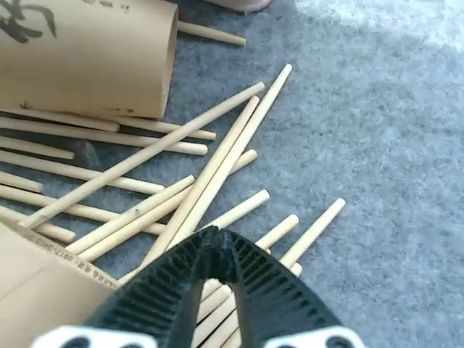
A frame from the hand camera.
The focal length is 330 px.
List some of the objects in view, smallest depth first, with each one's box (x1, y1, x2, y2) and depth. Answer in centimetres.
1. brown cardboard box: [0, 221, 117, 348], 8.8 cm
2. bamboo cylinder holder: [0, 0, 178, 118], 12.4 cm
3. bamboo cylinder holder: [20, 82, 265, 228], 14.9 cm
4. bamboo cylinder holder: [0, 171, 43, 192], 15.8 cm
5. bamboo cylinder holder: [0, 150, 164, 194], 16.1 cm
6. bamboo cylinder holder: [0, 136, 74, 160], 16.3 cm

